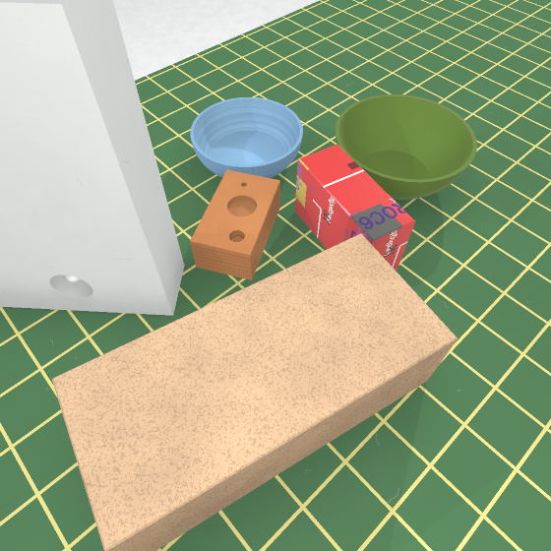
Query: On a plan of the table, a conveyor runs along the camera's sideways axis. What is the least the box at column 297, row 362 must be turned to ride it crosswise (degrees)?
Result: 59
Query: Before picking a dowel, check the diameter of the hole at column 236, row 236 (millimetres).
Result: 11
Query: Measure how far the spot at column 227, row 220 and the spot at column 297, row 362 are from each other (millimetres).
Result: 131
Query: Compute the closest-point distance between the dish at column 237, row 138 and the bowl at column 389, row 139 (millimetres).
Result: 28
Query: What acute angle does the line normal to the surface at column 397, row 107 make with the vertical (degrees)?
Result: 73
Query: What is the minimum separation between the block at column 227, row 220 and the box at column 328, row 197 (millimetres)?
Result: 13
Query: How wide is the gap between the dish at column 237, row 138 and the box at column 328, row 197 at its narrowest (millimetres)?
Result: 30
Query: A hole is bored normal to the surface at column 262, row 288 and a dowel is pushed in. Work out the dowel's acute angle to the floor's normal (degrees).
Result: 0
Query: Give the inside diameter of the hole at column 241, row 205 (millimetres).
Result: 22
